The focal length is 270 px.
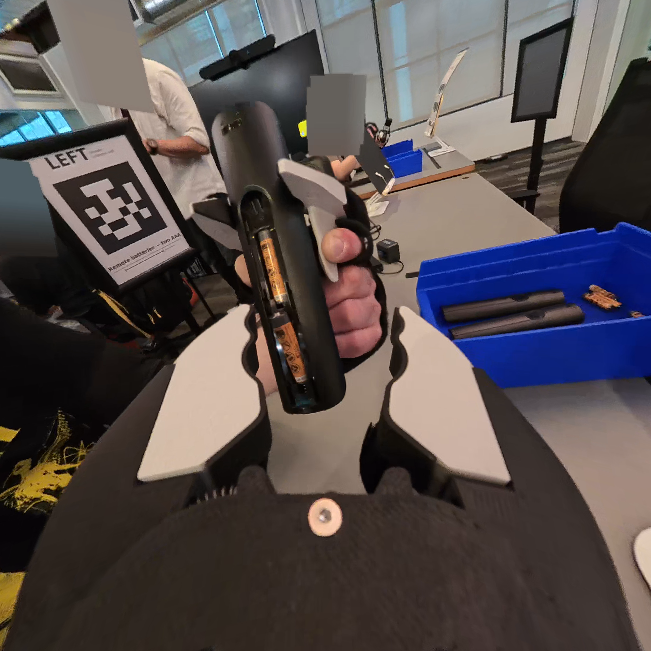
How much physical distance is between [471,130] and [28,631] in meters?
5.448

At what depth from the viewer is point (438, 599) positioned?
41mm

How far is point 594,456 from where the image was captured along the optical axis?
0.884 ft

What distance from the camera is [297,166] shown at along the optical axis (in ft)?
0.440

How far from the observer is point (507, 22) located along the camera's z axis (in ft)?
11.286

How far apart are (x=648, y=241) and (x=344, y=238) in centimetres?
45.7

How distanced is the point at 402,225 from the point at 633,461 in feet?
3.502

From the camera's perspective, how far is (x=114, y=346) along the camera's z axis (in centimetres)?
37.5

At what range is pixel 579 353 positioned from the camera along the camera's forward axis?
0.298 m

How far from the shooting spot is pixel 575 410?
1.011 feet

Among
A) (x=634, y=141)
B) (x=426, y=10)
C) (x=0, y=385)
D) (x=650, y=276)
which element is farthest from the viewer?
(x=426, y=10)

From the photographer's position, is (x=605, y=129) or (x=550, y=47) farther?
(x=550, y=47)

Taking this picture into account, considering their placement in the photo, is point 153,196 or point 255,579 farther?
point 153,196

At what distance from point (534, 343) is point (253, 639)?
0.347 meters

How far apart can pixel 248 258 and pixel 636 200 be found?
1.224 m

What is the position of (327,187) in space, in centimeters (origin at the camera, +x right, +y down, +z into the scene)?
(0.1, -7.7, 15.1)

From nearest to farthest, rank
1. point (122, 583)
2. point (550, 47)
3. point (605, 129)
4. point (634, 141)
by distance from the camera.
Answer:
point (122, 583)
point (634, 141)
point (605, 129)
point (550, 47)

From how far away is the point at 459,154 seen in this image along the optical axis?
1783mm

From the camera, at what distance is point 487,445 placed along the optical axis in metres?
0.067

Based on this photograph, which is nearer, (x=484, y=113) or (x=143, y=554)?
(x=143, y=554)

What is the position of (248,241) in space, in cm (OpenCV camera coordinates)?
(-4.5, -4.9, 15.9)

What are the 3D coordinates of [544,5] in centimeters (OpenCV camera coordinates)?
(264.1, -387.7, 332.0)

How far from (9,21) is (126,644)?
5166 mm
